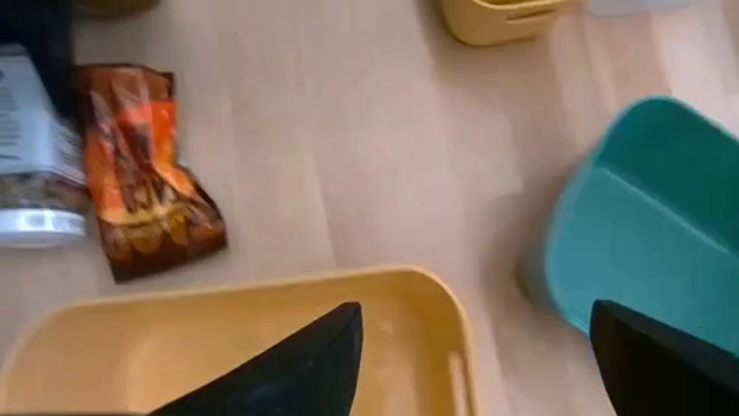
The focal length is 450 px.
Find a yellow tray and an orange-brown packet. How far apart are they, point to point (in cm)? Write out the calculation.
Yellow tray: pixel (117, 355), depth ≈ 25.1 cm
Orange-brown packet: pixel (159, 218), depth ≈ 26.3 cm
Gap in the image plane ≈ 8.1 cm
Depth gap = 26.3 - 25.1 = 1.2 cm
Straight-line distance = sqrt(gap in the image plane^2 + depth gap^2) = sqrt(8.1^2 + 1.2^2) = 8.2 cm
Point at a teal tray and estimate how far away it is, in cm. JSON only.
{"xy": [691, 237], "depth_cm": 33.8}
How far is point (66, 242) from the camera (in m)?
0.26
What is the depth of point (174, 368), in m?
0.27
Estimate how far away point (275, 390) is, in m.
0.06
